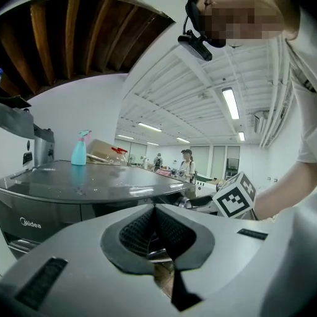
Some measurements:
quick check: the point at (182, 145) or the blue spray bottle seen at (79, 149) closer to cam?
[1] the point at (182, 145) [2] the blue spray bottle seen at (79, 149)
[2] the blue spray bottle seen at (79, 149)
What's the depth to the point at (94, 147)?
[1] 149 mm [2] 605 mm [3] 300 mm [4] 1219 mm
[4] 1219 mm
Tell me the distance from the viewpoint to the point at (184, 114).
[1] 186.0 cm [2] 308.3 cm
[2] 308.3 cm
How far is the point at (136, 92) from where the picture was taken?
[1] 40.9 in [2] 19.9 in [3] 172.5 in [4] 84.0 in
[4] 84.0 in
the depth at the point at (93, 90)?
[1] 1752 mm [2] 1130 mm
[2] 1130 mm
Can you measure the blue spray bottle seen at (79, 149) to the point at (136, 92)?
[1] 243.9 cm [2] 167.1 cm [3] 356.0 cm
[1] 243.9 cm
